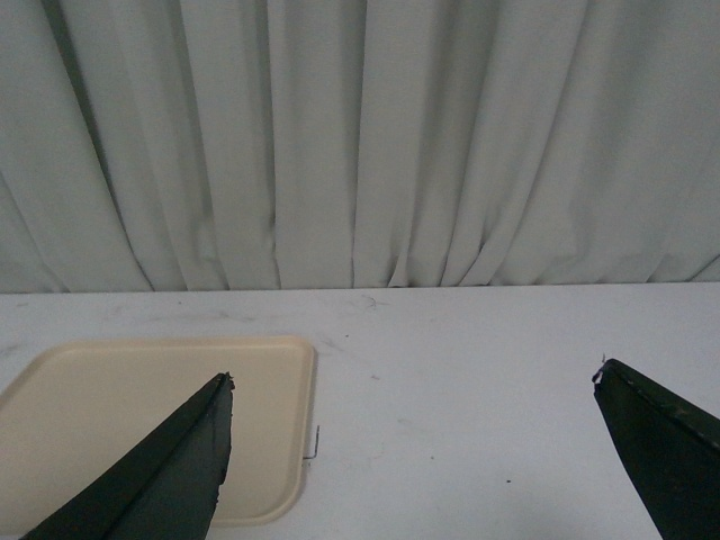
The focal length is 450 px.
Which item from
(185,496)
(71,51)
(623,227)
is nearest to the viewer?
(185,496)

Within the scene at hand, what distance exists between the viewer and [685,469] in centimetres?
7.6

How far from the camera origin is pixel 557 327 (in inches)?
21.76

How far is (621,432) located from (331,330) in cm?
46.8

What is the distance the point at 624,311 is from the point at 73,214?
70.8 centimetres

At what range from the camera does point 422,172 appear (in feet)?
1.682

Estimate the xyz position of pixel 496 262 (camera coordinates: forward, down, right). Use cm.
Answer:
(59.6, -1.7, 18.1)

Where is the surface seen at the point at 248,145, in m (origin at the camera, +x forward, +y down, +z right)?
(0.487, -0.141, -0.122)

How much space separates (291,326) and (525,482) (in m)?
0.310

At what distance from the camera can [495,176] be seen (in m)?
0.512

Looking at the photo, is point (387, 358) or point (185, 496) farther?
point (387, 358)

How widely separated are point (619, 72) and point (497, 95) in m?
0.134

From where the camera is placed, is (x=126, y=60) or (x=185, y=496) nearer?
(x=185, y=496)

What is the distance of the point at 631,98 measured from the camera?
1.567 ft

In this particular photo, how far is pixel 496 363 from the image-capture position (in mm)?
497

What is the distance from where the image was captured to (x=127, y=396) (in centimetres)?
45.5

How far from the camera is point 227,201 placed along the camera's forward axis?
52.8 cm

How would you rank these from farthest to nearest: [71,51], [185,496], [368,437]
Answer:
[71,51]
[368,437]
[185,496]

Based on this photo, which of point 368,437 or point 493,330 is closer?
point 368,437

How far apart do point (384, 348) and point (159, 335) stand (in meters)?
0.274

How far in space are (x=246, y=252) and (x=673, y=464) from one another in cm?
54.3

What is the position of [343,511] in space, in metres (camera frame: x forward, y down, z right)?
(0.350, 0.186, -0.013)

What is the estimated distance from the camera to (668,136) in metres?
0.496
